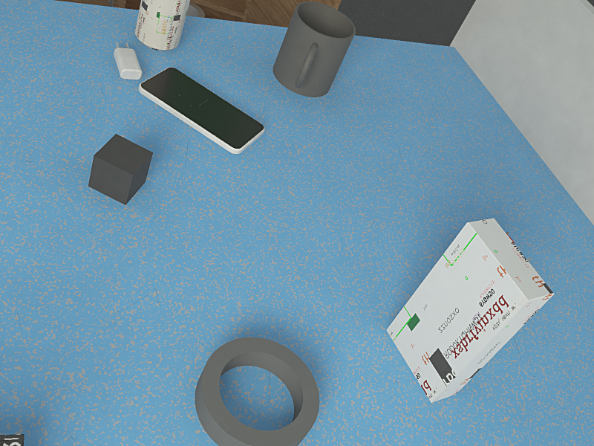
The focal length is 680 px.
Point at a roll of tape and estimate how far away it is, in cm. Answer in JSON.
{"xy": [269, 361], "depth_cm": 62.5}
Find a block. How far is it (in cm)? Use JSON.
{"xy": [119, 169], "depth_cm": 68.4}
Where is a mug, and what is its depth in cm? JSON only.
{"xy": [313, 50], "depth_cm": 89.5}
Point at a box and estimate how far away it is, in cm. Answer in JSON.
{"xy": [467, 308], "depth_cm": 61.7}
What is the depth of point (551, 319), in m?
0.822
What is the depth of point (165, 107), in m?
0.838
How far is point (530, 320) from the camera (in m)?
0.807
